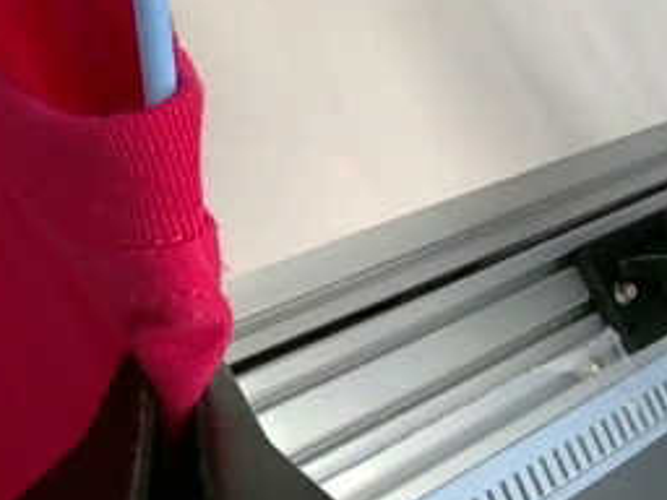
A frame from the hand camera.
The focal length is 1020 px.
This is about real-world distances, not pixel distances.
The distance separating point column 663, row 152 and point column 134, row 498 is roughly 26.9 inches.
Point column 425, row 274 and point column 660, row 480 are 7.4 inches apart.
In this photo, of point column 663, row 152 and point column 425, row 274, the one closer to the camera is point column 425, row 274.
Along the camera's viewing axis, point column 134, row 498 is 3.6 inches out.
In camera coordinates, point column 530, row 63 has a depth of 26.3 inches.
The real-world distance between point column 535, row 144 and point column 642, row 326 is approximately 5.0 inches.
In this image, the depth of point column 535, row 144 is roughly 25.4 inches.
